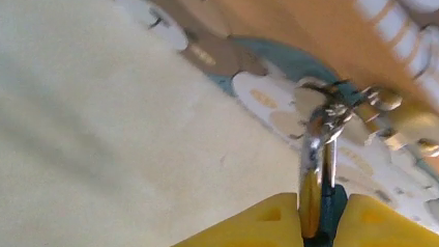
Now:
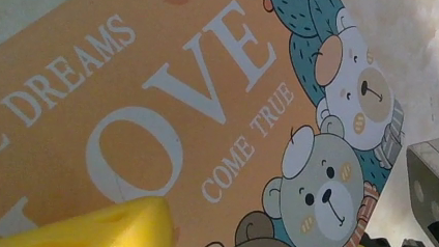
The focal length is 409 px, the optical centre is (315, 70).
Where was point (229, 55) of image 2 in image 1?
out of view
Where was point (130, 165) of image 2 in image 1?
out of view
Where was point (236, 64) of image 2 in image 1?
out of view
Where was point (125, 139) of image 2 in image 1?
out of view
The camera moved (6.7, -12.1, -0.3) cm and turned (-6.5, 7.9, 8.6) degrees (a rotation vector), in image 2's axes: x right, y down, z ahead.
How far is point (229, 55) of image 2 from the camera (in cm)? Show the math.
In image 1: out of view, so can't triangulate
Estimated depth ≈ 12.2 cm
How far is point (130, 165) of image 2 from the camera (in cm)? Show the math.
In image 1: out of view, so can't triangulate
Estimated depth ≈ 9.8 cm
